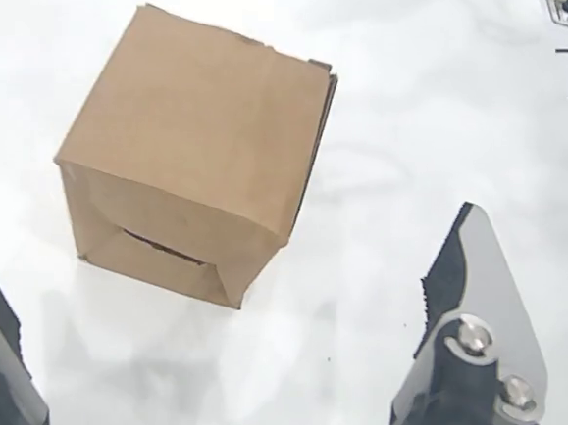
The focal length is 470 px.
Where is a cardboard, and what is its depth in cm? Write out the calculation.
Pixel: (187, 154)
Endpoints: (76, 119), (302, 194)
Span in pixels = √((302 − 76)² + (194 − 119)²) = 238 px
Actual span ≈ 7.3 cm
Depth = focal length × actual span / span in pixels = 470 × 7.3 / 238 = 14.4 cm
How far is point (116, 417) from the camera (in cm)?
18.6
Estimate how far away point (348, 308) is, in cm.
22.6
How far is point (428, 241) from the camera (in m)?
0.253
